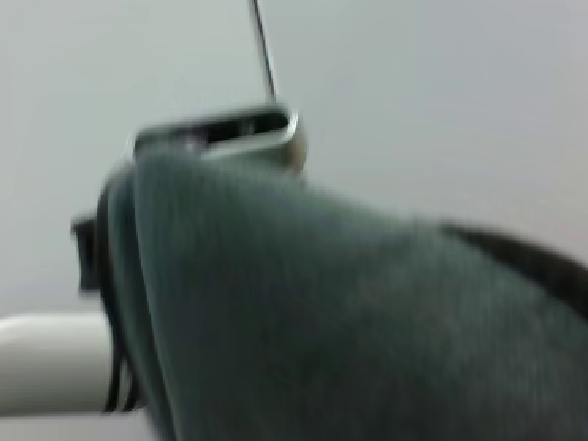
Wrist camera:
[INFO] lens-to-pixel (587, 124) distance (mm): 801
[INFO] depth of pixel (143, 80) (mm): 814
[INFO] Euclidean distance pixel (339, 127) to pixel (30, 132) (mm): 266
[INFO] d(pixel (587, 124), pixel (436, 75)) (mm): 129
